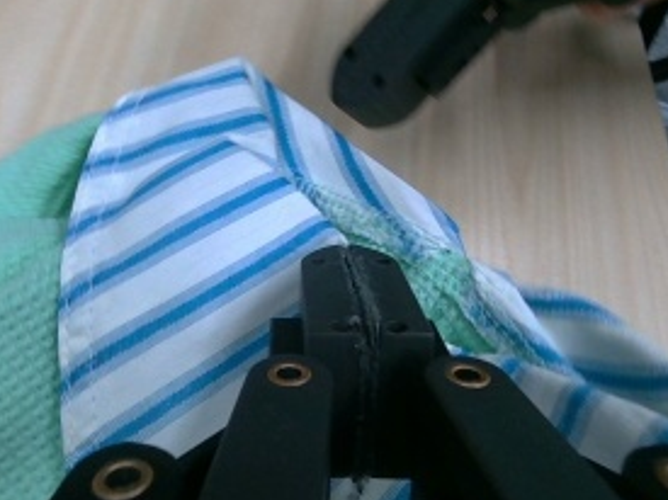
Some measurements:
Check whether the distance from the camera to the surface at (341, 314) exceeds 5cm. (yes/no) Yes
